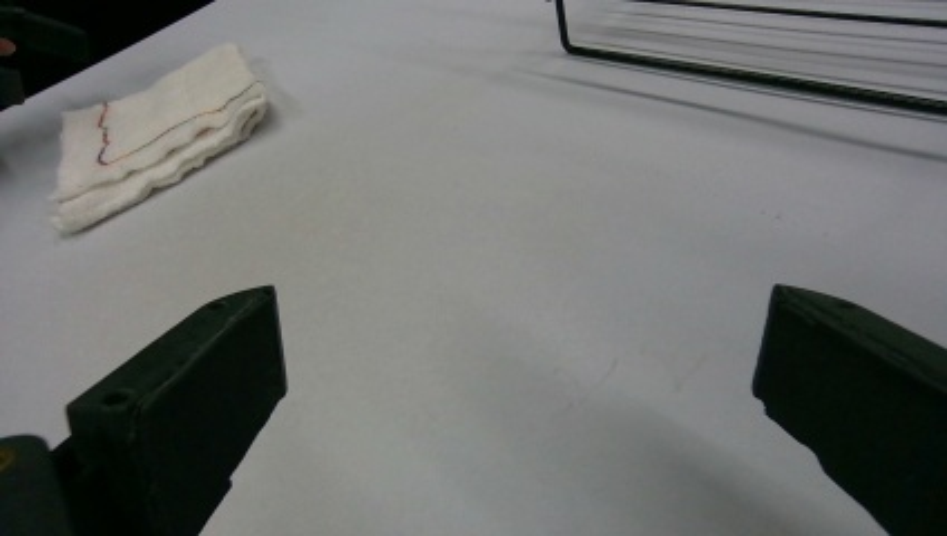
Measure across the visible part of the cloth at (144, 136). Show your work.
Physical size ≈ 13.8 cm
Edges: (59, 177), (261, 82)
Apparent size = sqrt((261 - 59)^2 + (177 - 82)^2) = 223 px
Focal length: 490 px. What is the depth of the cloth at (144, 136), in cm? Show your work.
Depth = focal length * physical size / apparent size = 490 * 13.8 / 223 = 30.3 cm
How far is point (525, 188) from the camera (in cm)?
20.8
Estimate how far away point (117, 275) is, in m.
0.242
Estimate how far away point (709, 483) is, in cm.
11.9
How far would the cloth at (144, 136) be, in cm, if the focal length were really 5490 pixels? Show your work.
Depth = focal length * physical size / apparent size = 5490 * 13.8 / 223 = 339.7 cm
